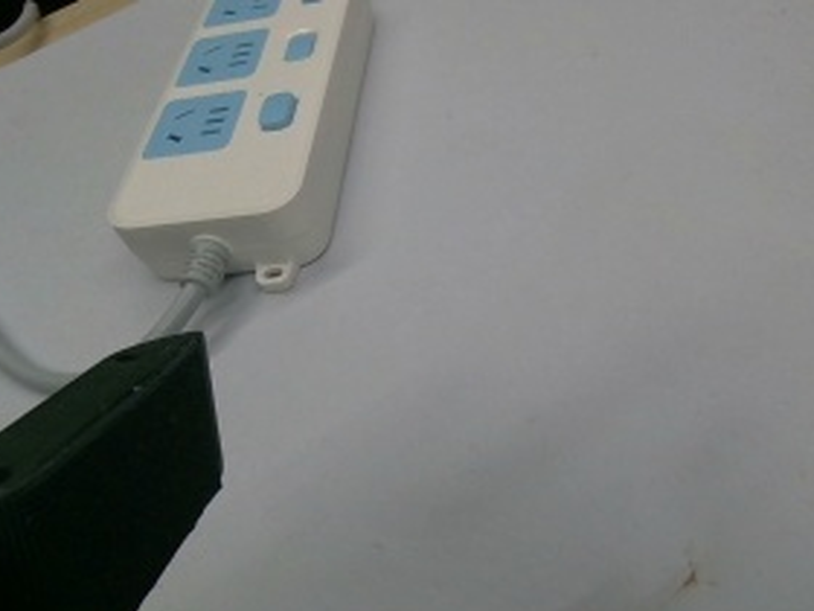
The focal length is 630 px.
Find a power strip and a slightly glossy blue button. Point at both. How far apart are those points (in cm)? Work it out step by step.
Power strip: at (234, 176), depth ~ 21.0 cm
Slightly glossy blue button: at (277, 112), depth ~ 22.1 cm
Gap in the image plane ~ 2.8 cm
Depth gap = 22.1 - 21.0 = 1.1 cm
Distance = sqrt(gap in the image plane**2 + depth gap**2) = sqrt(2.8**2 + 1.1**2) = 3.0 cm
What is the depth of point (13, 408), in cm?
20.8
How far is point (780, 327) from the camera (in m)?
0.178
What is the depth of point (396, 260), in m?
0.216
